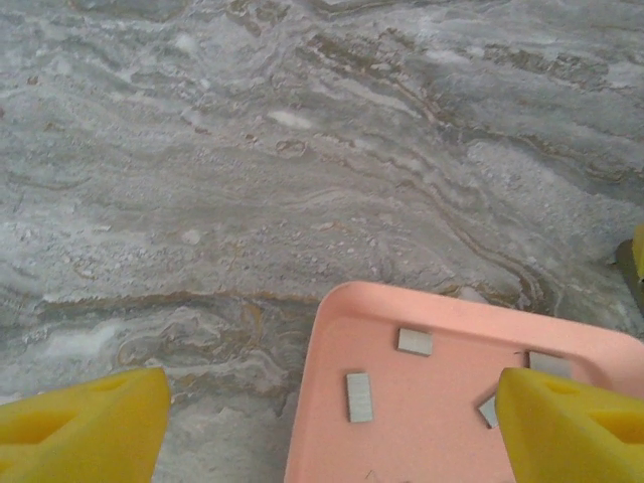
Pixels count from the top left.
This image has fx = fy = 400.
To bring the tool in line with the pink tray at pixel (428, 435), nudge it right.
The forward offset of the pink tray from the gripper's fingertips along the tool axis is 7.7 cm.
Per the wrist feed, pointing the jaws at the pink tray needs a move down.
